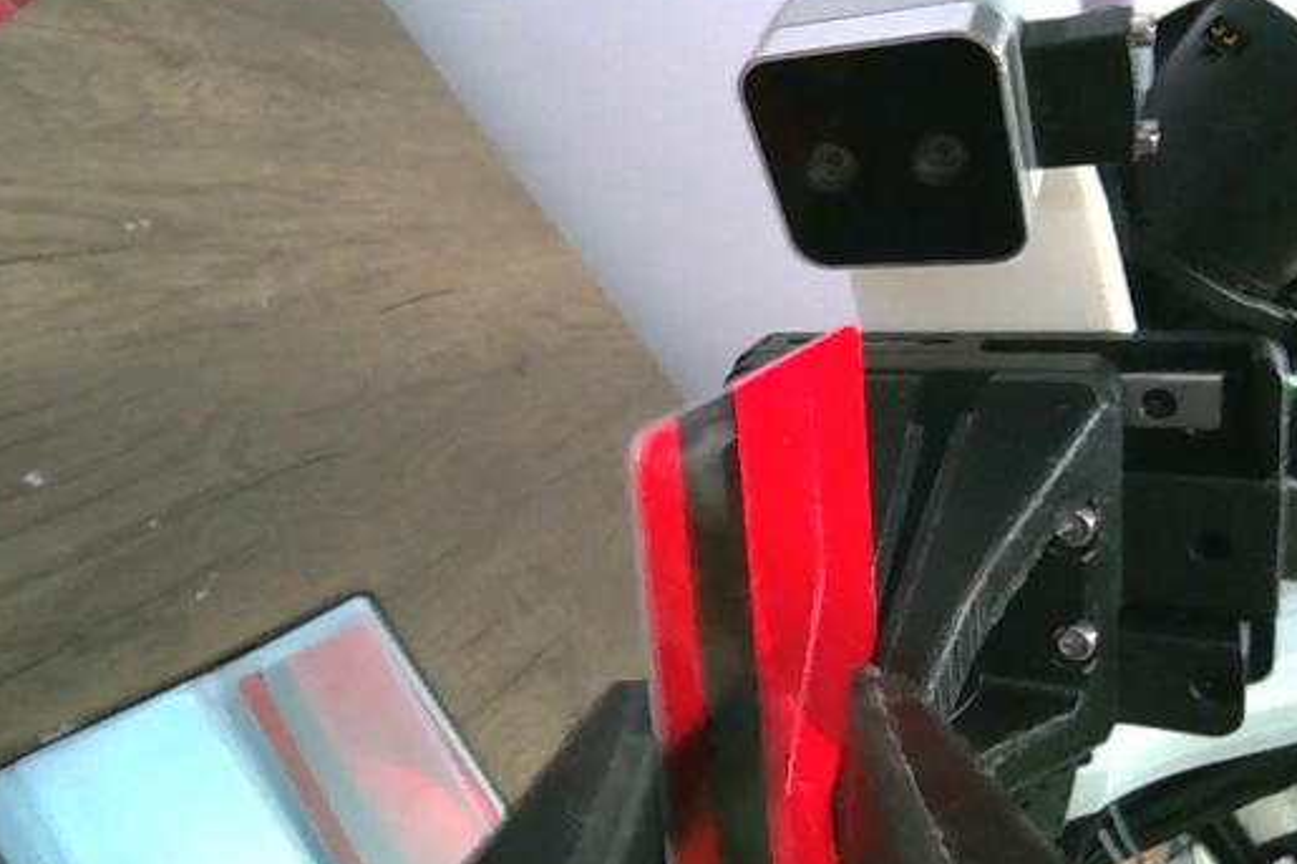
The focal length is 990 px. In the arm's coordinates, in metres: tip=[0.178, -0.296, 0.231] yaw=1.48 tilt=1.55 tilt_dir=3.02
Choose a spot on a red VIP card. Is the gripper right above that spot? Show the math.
Red VIP card: at (751, 479)
Going straight down, the gripper lands: below the image
Error right in the image ≈ -0.019 m
Error up in the image ≈ 0.007 m
Image right, in the arm's axes = (cos(yaw), sin(yaw)) = (cos(1.48), sin(1.48)) = (0.091, 0.996)
Image up, in the arm's axes = (-sin(yaw), cos(yaw)) = (-0.996, 0.091)
Move = error right × image right + error up × image up = -0.019 × (0.091, 0.996) + 0.007 × (-0.996, 0.091) = (-0.009, -0.018) m
Goal = tip + move = (0.178, -0.296) + (-0.009, -0.018) = (0.169, -0.314) m
Length of the move = √((-0.009)² + (-0.018)²) = 0.02012 m
Lined up (within 0.02 m)? 0.02012 ≥ 0.02, so no
